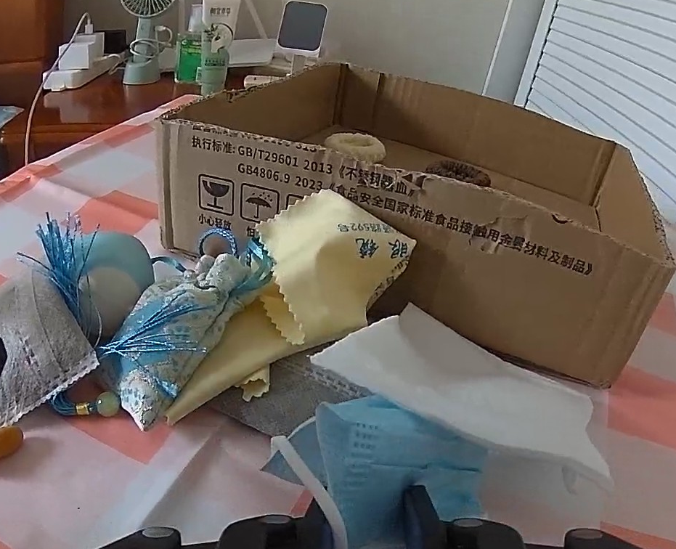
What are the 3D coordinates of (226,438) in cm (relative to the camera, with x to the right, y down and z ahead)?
(-4.3, 6.1, 19.6)

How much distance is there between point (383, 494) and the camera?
0.12m

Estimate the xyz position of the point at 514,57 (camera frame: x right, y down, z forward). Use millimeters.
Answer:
(334, -440, 974)

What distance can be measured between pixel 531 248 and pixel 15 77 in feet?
2.87

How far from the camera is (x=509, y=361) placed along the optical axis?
0.25 meters

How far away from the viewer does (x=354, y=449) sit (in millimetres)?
119

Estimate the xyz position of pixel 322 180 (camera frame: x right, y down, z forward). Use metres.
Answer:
(-0.007, -0.042, 0.242)

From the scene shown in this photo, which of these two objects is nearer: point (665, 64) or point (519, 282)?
point (519, 282)

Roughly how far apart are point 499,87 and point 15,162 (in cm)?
86.5

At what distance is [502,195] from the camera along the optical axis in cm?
21.7

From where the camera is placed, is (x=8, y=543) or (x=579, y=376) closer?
(x=8, y=543)

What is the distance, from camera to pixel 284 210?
23.7 centimetres

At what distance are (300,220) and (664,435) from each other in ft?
0.66

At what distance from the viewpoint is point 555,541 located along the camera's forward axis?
0.562 feet

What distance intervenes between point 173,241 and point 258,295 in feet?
0.32

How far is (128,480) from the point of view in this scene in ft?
0.57

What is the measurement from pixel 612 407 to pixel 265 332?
170 millimetres

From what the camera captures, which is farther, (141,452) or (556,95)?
(556,95)

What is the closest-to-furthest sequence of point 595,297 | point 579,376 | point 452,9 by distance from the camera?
point 595,297 → point 579,376 → point 452,9

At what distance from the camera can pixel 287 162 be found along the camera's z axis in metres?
0.24

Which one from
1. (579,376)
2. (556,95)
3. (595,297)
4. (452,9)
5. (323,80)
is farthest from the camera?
(452,9)

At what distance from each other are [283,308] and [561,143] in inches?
12.58

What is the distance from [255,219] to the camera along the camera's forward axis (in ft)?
0.87
